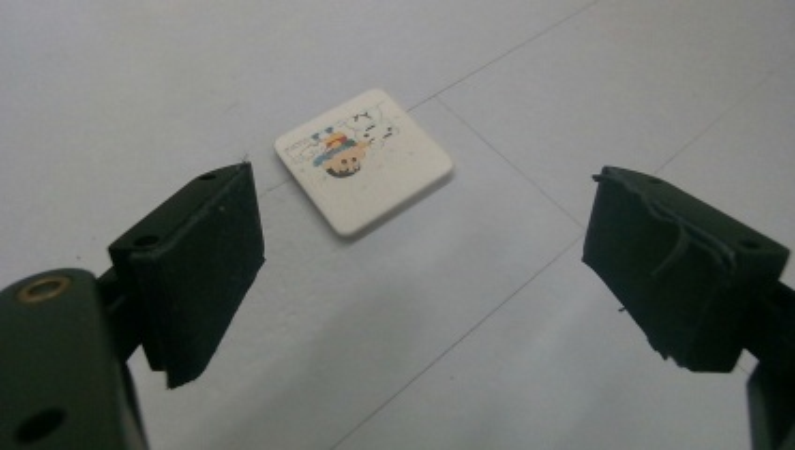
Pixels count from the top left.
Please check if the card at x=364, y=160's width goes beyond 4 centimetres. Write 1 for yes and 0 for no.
1
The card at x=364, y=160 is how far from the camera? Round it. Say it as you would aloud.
Seventeen centimetres.
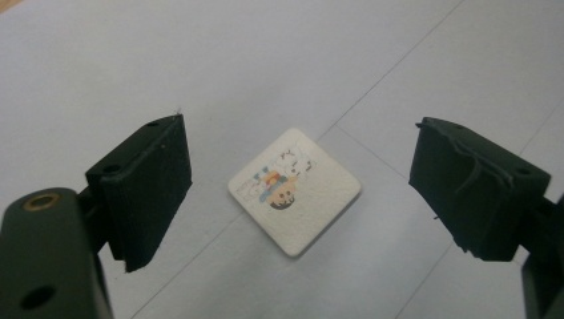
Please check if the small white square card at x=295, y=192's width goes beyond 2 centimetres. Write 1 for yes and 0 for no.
1
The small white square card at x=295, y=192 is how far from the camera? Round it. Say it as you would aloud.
Sixteen centimetres.
